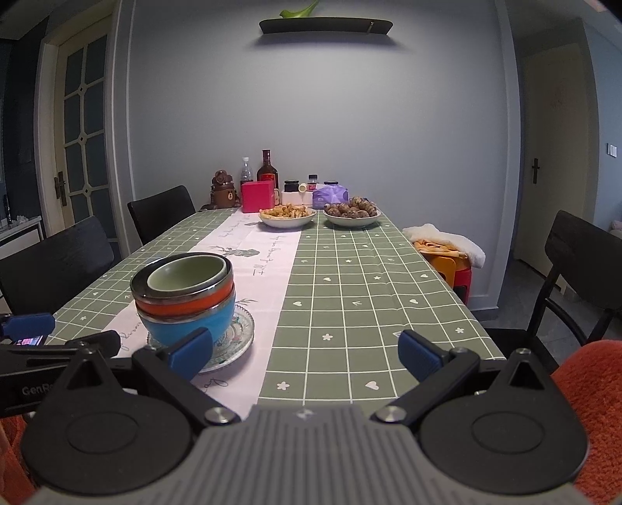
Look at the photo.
Question: How far is point (477,59) from me, looking through this camera?
Answer: 103.4 cm.

Question: Which is farther out, point (222,46) or point (524,81)?
Answer: Point (524,81).

Question: how far away is point (196,32) from the camera in this shot
Answer: 105.3 cm.

Question: Of point (195,125) and point (492,298), which lies nearer to the camera?
Answer: Point (195,125).

Question: Let me know whether point (493,420) is farther from the camera than 2 cm. Yes or no?
Answer: Yes.

Question: What distance separates point (196,32) from point (524,81)?
Answer: 252.7 cm.

